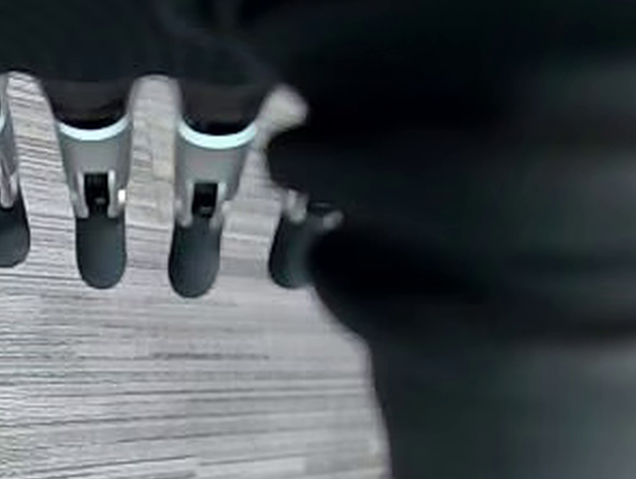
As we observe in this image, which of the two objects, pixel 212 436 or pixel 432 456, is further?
pixel 212 436

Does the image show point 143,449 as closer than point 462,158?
No

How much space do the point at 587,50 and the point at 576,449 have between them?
3.1 centimetres

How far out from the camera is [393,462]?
0.071m

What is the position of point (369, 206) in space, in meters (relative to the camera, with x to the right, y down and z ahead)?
(0.004, -0.003, 0.064)

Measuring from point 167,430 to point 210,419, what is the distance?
6.5cm

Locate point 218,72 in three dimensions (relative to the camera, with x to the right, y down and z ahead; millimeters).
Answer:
(-13, -22, 94)

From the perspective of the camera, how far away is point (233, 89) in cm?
10.9

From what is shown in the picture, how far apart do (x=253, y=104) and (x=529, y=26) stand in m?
0.074

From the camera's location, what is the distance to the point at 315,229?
14.1 cm

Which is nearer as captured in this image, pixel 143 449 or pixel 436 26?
pixel 436 26

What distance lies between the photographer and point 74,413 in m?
0.671

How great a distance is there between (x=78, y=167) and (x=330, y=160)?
11.0 centimetres

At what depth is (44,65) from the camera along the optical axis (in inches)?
3.39

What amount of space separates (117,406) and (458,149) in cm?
72.1

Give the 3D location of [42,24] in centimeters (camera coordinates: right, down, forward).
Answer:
(-3.1, -2.4, 7.9)

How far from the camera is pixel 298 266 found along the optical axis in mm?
160

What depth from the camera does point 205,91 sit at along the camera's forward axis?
113mm

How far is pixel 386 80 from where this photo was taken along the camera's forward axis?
0.194ft

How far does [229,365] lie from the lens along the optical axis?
33.25 inches

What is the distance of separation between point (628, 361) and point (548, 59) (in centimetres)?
2.4
